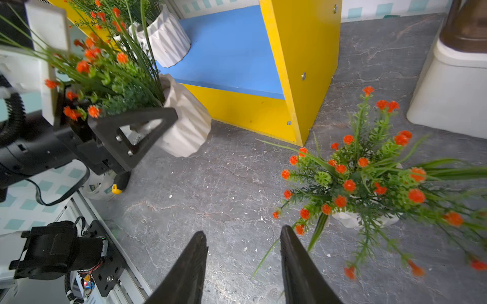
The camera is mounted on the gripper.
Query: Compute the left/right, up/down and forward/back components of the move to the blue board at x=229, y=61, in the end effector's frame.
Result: 22 mm to the left, 79 mm up and 284 mm forward
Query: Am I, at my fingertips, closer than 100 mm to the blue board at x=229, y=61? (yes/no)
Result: no
